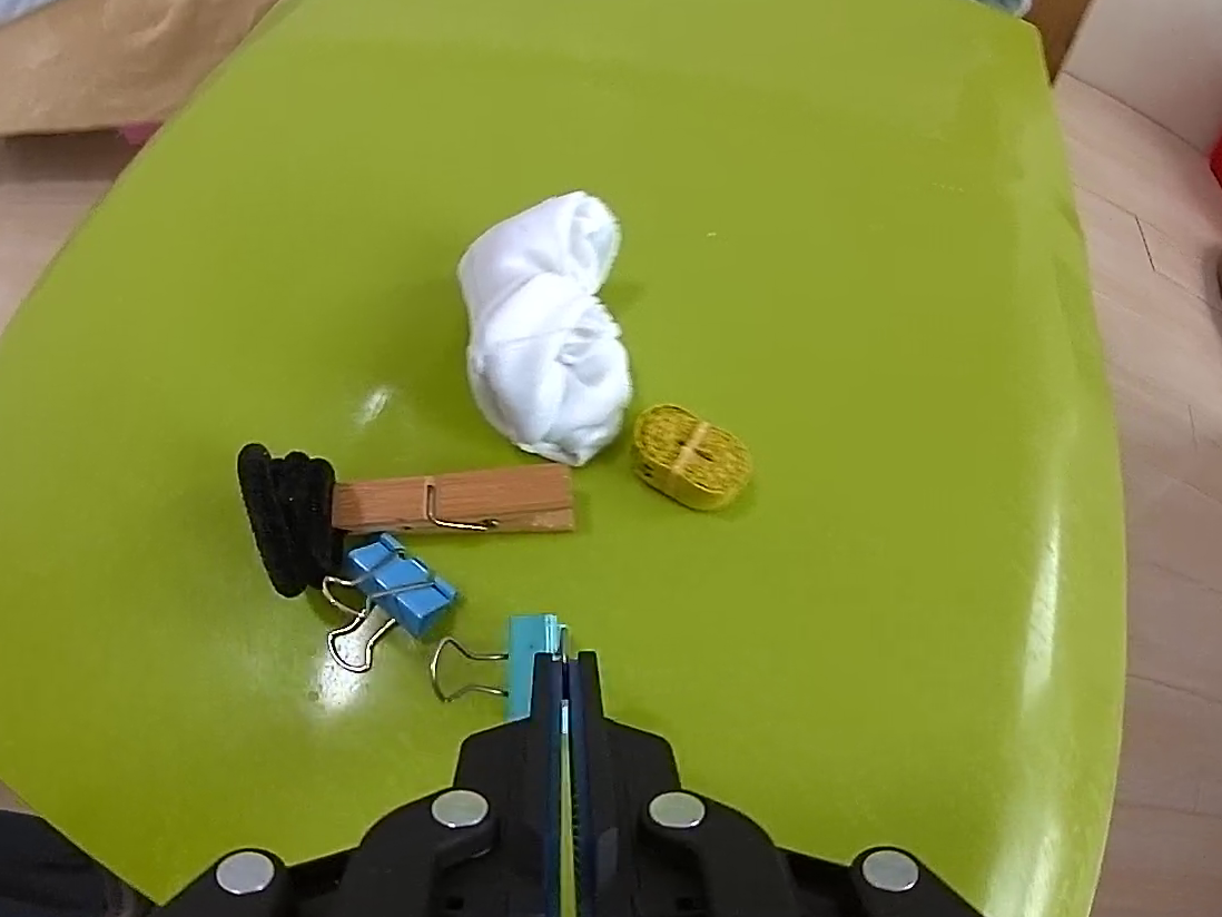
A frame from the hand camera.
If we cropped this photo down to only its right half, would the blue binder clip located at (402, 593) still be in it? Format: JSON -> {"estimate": "no"}
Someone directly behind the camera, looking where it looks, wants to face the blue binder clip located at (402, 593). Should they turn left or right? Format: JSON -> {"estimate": "left"}
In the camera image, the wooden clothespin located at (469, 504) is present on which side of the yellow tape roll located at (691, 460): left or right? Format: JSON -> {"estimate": "left"}
